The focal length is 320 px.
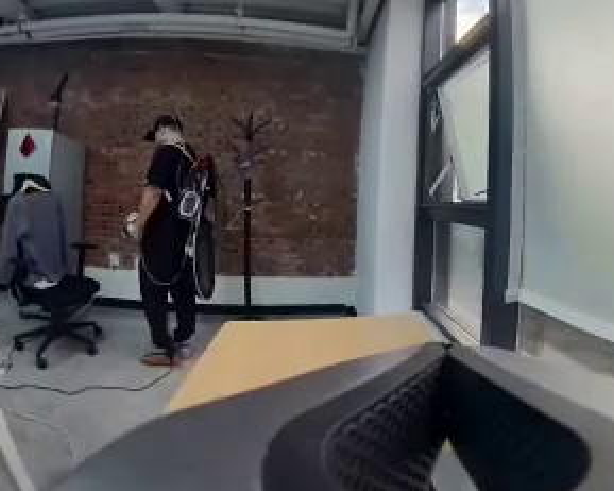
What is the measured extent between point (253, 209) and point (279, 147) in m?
0.610

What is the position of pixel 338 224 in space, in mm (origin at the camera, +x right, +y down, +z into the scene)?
(294, -199, 3117)

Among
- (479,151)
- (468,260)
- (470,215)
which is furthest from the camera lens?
(468,260)

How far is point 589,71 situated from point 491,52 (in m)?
0.449

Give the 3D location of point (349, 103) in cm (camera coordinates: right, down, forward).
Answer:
(34.3, -136.5, 293.7)

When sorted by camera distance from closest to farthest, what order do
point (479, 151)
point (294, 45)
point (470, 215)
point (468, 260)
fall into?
point (470, 215), point (479, 151), point (468, 260), point (294, 45)

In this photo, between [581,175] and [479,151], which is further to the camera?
[479,151]

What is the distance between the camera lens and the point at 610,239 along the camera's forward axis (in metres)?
0.580

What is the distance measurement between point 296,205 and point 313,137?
0.656 m

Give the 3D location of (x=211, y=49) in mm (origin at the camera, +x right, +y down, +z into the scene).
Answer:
(-1037, -1785, 2902)

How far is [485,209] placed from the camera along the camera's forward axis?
3.760ft

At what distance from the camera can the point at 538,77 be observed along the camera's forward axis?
0.809 m

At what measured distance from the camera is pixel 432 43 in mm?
1734

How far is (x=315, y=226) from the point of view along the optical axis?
3123 mm

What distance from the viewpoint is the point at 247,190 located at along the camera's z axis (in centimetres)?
275.2

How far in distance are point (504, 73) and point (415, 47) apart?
1122mm

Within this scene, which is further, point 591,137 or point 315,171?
point 315,171

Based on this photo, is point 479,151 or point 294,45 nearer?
point 479,151

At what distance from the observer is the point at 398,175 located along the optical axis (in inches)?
75.31

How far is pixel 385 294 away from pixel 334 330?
111.7 cm

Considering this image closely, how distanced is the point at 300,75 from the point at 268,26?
57.8 cm

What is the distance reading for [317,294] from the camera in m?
3.226

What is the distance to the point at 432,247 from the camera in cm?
194.1
